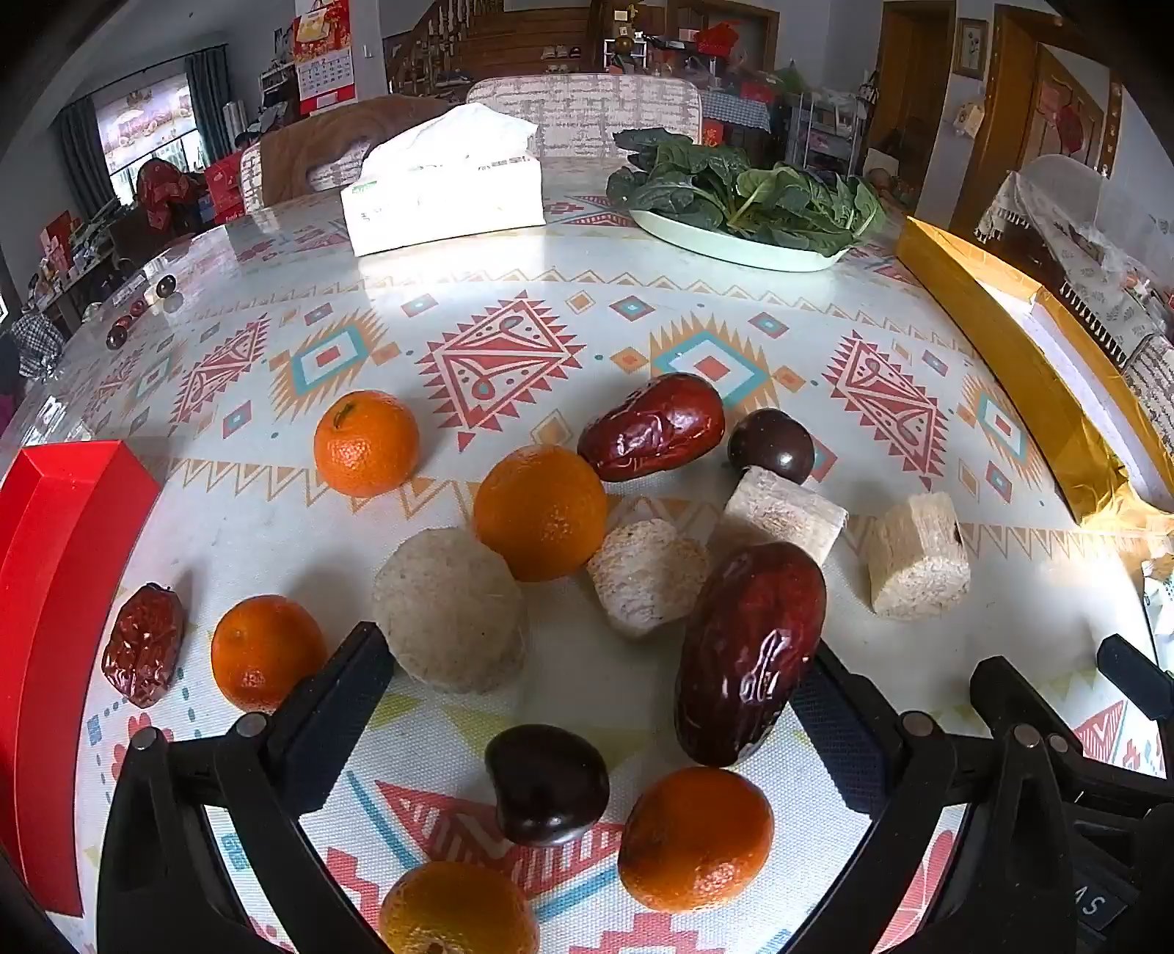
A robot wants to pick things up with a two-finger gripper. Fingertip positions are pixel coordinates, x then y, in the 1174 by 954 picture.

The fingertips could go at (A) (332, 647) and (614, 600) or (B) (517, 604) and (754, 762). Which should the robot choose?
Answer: A

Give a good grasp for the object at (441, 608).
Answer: [[385, 693], [553, 575]]

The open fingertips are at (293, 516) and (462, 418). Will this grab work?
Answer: Yes

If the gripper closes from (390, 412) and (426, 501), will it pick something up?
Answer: Yes

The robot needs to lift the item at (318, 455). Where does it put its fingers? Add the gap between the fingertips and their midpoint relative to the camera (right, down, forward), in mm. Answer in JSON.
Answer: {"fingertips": [[305, 508], [448, 425]], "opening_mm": 59, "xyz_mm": [-71, -10, 142]}

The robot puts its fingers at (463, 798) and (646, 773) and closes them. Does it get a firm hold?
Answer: Yes

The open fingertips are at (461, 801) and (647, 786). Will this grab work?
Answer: Yes

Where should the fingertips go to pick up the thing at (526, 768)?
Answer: [[446, 797], [662, 768]]

